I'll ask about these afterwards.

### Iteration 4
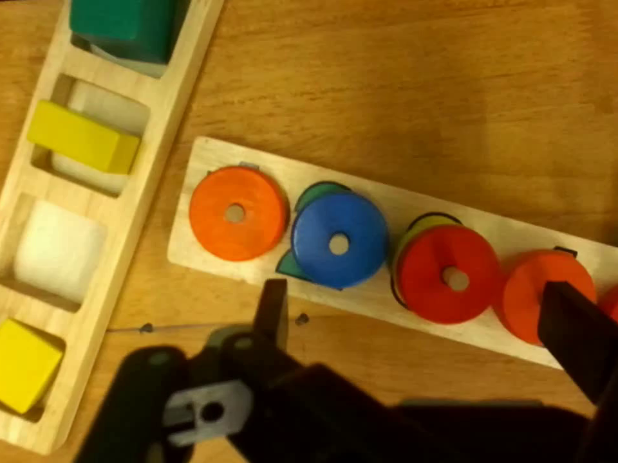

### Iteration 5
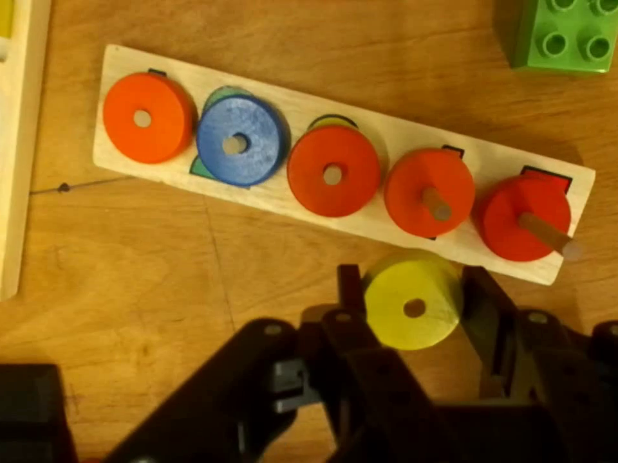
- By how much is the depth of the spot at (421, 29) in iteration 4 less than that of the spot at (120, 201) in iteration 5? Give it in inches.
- 1.6 inches
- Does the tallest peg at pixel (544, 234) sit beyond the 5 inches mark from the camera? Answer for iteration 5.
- Yes
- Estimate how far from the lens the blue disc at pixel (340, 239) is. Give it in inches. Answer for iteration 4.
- Roughly 6.7 inches
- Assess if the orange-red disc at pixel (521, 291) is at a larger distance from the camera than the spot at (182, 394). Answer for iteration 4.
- Yes
